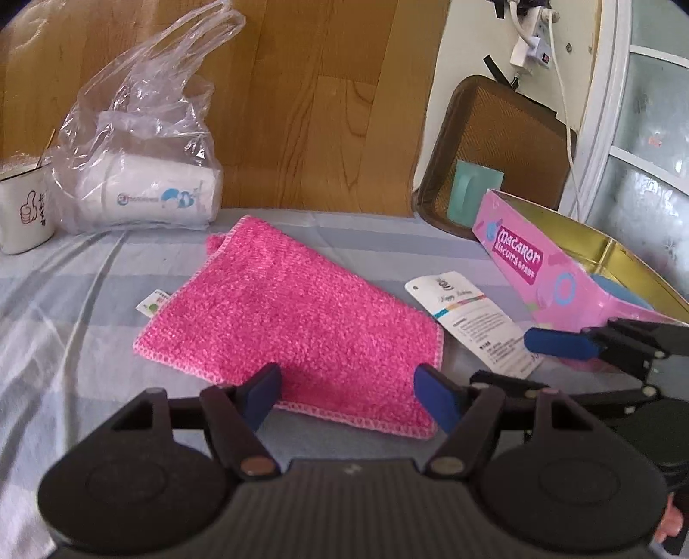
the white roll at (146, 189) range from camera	246 mm
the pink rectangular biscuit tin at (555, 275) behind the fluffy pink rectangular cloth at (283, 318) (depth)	56 mm
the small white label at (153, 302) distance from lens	186 mm
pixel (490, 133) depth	444 mm
